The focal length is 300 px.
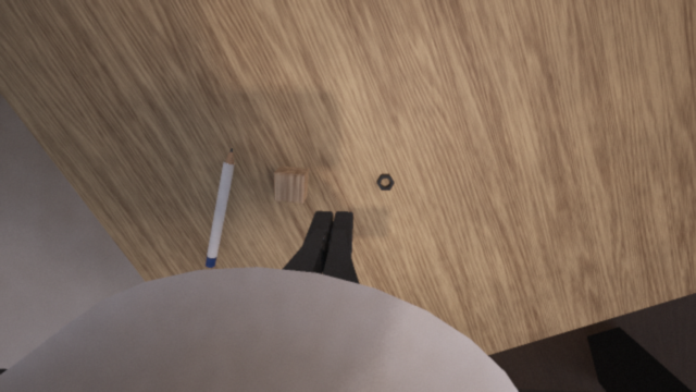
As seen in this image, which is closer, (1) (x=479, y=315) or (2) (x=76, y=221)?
(1) (x=479, y=315)

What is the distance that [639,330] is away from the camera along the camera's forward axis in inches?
46.75

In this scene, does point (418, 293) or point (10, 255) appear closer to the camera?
point (418, 293)

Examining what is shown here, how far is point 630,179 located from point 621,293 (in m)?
0.116

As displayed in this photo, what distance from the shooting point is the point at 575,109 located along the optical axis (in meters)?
0.232

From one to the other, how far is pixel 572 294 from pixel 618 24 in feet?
0.754

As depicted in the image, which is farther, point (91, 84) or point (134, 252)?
point (134, 252)

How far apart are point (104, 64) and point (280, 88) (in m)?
0.136

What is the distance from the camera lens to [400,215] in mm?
265

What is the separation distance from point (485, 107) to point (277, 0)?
17.4 centimetres

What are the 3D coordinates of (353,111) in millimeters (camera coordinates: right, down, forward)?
(5, -67, 237)

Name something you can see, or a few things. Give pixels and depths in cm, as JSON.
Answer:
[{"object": "pen", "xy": [220, 209], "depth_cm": 25.8}, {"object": "block", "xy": [290, 184], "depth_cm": 23.3}, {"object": "nut", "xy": [385, 186], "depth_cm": 25.3}]

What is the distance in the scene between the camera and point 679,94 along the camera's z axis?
0.226 metres

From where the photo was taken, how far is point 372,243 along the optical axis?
0.274m

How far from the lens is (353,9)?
0.214 meters

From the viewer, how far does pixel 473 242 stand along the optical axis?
271 mm

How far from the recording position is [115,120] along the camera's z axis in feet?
0.802

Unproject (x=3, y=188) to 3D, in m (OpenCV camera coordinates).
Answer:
(-0.496, -0.010, 0.430)
